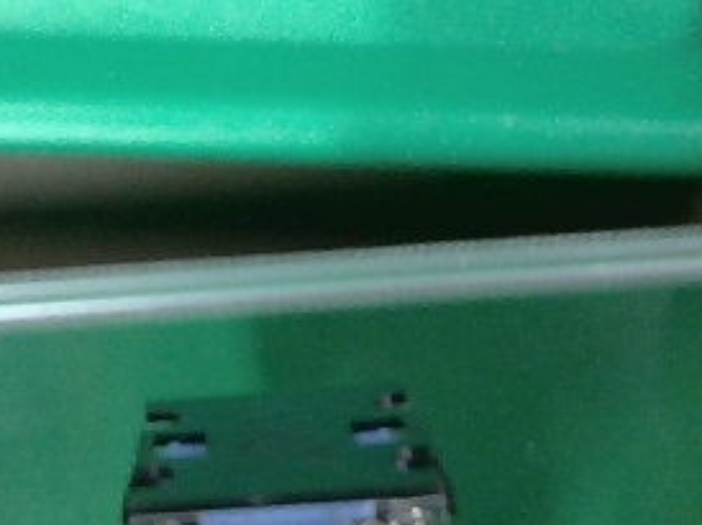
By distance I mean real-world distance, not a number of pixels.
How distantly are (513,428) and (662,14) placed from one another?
0.325 ft

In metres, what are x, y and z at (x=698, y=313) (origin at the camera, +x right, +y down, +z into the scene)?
(0.056, 0.008, 0.199)

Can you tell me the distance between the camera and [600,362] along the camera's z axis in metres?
0.200

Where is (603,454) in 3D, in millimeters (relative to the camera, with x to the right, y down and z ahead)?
(42, 32, 204)

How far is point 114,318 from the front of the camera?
191 millimetres

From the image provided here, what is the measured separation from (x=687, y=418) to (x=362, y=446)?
0.076 metres

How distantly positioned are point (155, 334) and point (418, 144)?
0.221ft

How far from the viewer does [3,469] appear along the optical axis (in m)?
0.194

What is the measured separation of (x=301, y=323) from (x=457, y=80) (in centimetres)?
7.1

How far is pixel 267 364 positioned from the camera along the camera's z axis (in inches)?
7.67

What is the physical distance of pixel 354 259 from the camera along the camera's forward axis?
0.681ft

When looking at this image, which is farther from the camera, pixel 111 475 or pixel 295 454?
pixel 111 475

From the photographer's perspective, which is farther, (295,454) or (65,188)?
(65,188)

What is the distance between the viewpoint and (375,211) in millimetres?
259

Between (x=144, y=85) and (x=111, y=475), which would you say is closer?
(x=111, y=475)

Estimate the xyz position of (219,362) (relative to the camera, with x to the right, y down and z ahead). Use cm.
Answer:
(-2.2, 1.6, 19.4)

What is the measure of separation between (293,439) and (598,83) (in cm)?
12.0

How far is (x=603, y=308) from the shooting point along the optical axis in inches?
7.77

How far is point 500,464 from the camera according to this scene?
0.202m

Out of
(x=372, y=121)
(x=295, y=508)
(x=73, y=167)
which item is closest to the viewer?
(x=295, y=508)

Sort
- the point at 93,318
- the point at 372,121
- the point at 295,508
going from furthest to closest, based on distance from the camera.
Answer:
1. the point at 372,121
2. the point at 93,318
3. the point at 295,508

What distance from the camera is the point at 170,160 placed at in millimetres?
251
